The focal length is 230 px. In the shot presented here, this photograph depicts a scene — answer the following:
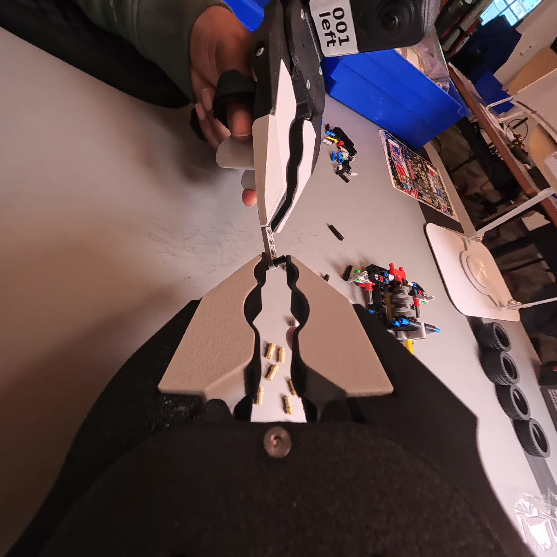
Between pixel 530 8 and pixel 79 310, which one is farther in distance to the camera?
pixel 530 8

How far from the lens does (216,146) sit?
0.210 m

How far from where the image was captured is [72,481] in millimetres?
47

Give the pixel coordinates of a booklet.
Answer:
[419, 171]

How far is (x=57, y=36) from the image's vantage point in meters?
0.196

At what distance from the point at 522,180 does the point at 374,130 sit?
1.392m

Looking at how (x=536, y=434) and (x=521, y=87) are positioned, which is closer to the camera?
(x=536, y=434)

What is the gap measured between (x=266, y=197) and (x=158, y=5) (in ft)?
0.553

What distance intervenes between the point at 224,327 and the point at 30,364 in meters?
0.125

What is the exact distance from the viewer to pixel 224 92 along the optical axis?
0.494ft

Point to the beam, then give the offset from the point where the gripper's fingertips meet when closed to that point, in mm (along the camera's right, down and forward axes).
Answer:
(270, 245), offset (-5, -7, -3)

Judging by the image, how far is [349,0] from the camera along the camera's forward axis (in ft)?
0.502

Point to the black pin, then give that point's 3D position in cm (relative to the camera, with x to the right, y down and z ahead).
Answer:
[280,260], at (0.1, -1.1, 14.2)

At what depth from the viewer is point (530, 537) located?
235mm

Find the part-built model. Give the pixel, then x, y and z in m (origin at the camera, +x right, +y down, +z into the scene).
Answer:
[397,298], at (0.131, 0.022, 0.257)

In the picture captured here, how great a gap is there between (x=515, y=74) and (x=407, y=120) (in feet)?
17.183

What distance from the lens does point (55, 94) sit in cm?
19.0

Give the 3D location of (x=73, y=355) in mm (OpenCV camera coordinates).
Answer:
(-118, 45, 135)

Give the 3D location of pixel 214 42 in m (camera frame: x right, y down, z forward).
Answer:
(-0.046, -0.170, 0.168)

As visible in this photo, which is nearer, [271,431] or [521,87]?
[271,431]

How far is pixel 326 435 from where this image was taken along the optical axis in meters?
0.051
